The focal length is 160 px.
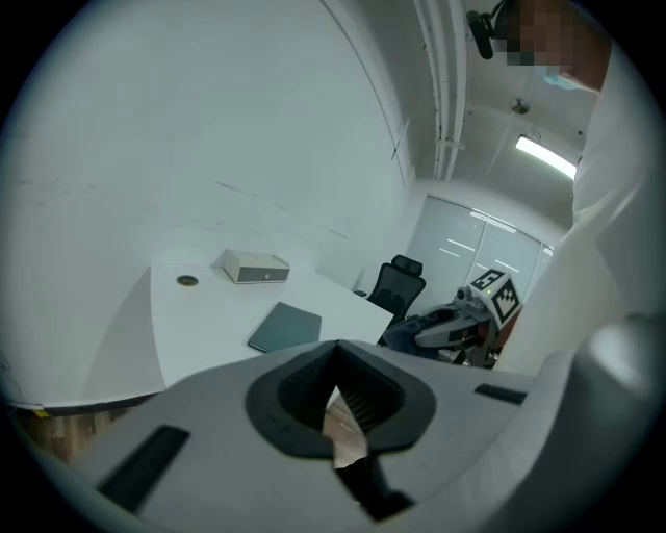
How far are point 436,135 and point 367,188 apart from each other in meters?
1.20

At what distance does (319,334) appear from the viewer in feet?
1.29

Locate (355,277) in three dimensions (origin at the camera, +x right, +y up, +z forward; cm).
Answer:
(23.1, -13.0, 167.6)

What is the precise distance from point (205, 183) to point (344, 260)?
108.5 cm

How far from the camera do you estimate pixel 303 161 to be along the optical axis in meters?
0.62

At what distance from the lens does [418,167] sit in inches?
83.28

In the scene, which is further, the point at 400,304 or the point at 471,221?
the point at 471,221

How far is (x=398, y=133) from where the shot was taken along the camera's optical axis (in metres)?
1.18

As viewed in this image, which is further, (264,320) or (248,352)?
(264,320)

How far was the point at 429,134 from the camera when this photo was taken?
1.86 m

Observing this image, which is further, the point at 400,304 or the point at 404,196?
the point at 404,196

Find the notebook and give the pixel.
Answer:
(285, 328)

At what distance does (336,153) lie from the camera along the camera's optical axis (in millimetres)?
747

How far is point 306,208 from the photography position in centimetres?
76.0

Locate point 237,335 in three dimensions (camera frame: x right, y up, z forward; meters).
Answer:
(-0.203, -0.148, 0.285)

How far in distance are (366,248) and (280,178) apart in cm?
116.8

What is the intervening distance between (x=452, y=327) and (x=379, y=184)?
4.515 feet

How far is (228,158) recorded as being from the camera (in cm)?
39.0
